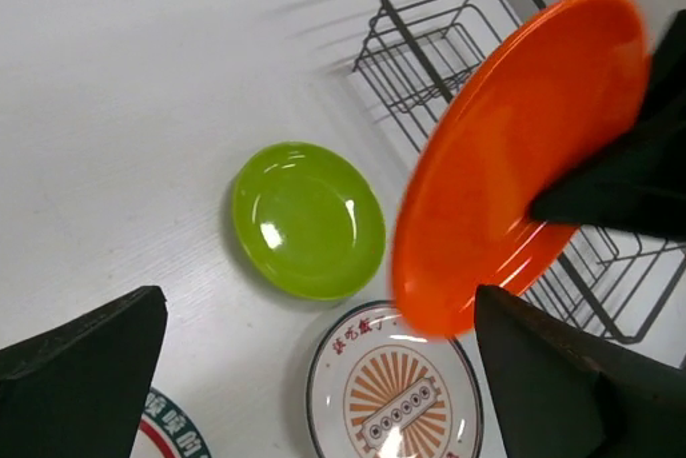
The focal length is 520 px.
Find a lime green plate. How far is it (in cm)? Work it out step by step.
Pixel: (307, 215)
Edge pixels: (249, 162), (367, 280)
Apparent size = sqrt((367 - 249)^2 + (280 - 162)^2) = 167 px
Actual size: about 14.8 cm
Depth = focal length * actual size / apparent size = 520 * 14.8 / 167 = 46.1 cm
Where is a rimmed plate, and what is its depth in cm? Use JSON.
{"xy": [393, 395], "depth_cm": 45.3}
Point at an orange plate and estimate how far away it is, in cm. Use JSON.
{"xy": [562, 86], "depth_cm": 20.2}
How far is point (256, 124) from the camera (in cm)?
49.2
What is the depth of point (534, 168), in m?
0.229
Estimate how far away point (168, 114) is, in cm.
45.2
